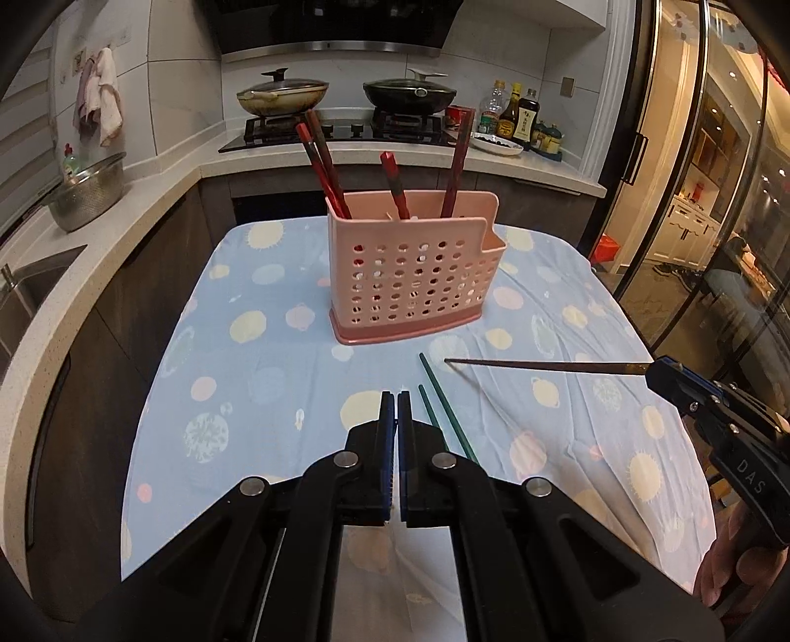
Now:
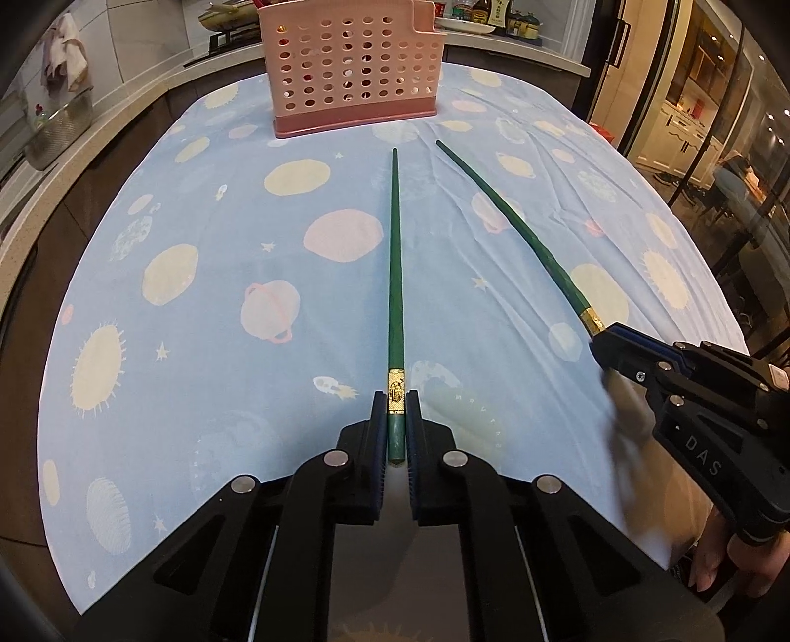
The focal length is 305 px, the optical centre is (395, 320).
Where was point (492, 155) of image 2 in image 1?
[527, 384]
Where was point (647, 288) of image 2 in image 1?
[625, 494]
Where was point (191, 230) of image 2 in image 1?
[279, 460]
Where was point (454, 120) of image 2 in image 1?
[496, 328]
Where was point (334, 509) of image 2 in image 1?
on the gripper
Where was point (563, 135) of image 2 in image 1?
[586, 325]
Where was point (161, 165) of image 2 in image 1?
[215, 334]
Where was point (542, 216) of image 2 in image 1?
[559, 453]
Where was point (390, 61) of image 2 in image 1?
[454, 281]
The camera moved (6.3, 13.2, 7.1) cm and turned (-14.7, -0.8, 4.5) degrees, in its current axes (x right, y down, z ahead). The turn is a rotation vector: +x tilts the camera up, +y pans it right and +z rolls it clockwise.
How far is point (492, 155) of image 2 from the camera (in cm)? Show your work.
Match in image 1: (527, 384)
Lens distortion: too large to triangulate
Estimated depth ≈ 24.3 cm
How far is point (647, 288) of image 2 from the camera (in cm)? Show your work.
Match in image 1: (625, 494)
Lens distortion: too large to triangulate
Estimated depth ≈ 17.6 cm
